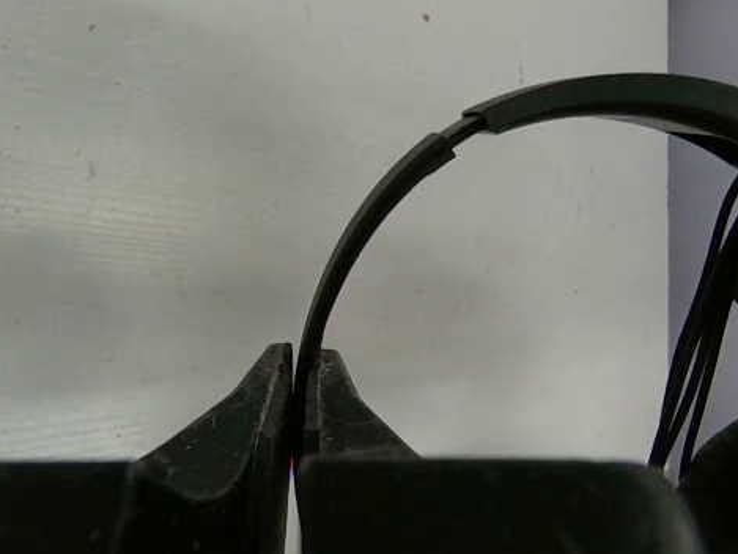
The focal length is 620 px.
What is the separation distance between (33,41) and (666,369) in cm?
65.6

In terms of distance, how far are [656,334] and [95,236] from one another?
0.581m

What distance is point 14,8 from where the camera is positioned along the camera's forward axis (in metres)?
0.245

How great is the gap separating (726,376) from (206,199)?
0.640 metres

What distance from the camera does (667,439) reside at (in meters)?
0.179

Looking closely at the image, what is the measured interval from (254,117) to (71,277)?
0.127 m

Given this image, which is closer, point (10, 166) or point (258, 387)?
point (258, 387)

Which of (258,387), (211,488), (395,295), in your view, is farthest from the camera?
(395,295)

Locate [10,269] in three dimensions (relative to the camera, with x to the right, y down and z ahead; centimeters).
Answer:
(-14.7, -0.3, 24.2)

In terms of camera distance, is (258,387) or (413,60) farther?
(413,60)

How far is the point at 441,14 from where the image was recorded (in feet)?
1.412

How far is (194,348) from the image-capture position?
0.299 meters

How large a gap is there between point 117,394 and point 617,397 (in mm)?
484

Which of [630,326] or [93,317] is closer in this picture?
[93,317]

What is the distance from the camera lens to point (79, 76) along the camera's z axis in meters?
0.263

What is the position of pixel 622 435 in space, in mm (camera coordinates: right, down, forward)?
(243, 153, 606)

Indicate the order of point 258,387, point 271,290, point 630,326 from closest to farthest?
point 258,387 < point 271,290 < point 630,326

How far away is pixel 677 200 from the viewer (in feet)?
2.430

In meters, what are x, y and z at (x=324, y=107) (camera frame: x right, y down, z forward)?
(-0.026, -0.098, 0.358)

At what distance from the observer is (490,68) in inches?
18.41

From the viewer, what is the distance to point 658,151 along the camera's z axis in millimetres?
672

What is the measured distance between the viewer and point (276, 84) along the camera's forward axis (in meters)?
0.334

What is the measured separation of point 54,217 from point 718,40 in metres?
0.744
